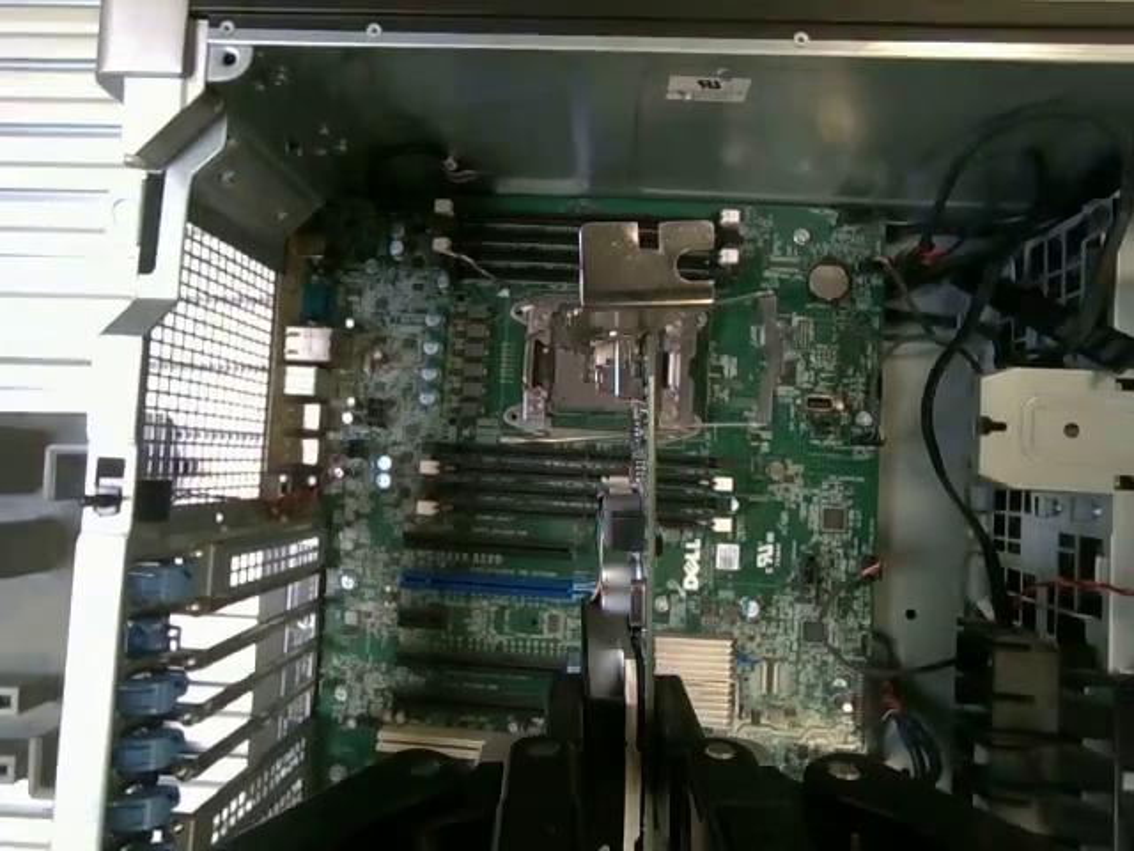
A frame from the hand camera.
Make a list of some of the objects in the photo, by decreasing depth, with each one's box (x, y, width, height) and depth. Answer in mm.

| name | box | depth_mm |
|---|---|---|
| green motherboard | [305, 197, 579, 581] | 364 |
| black cable | [817, 576, 140, 103] | 350 |
| black cable | [900, 709, 44, 76] | 343 |
| black cable | [886, 711, 44, 69] | 339 |
| black cable | [920, 262, 94, 364] | 332 |

